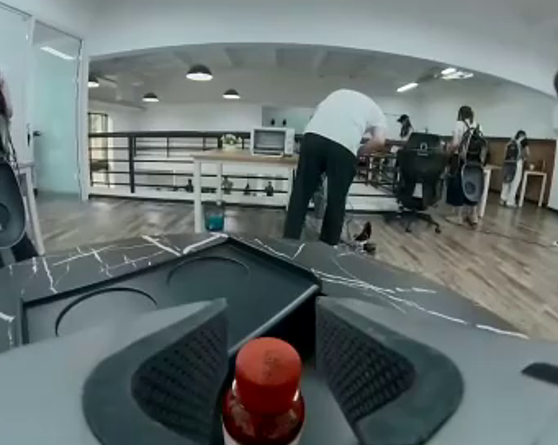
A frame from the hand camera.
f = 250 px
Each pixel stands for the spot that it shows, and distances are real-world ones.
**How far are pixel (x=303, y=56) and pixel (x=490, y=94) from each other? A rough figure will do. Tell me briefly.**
Approximately 4.3 m.

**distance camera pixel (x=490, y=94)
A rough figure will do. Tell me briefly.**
Approximately 4.1 m.

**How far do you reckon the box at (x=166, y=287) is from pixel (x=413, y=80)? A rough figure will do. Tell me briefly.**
Close to 6.0 m.

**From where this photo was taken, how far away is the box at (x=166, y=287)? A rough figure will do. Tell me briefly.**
The depth is 0.2 m.

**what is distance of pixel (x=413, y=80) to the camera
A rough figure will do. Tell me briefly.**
Roughly 4.4 m from the viewpoint.

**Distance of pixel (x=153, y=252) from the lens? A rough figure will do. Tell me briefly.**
Its depth is about 0.4 m.

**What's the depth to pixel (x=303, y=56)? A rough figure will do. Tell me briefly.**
That's 3.9 m.

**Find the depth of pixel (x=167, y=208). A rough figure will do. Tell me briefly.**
3.0 m.

